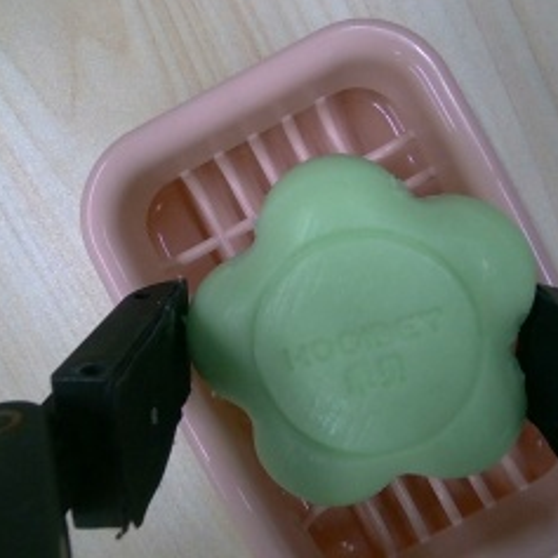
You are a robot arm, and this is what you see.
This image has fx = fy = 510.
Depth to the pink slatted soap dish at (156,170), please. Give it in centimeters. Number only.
11
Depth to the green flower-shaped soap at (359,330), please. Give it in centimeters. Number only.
9
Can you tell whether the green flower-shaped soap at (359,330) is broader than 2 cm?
Yes
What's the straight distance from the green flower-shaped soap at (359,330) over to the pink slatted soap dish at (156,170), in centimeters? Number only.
6
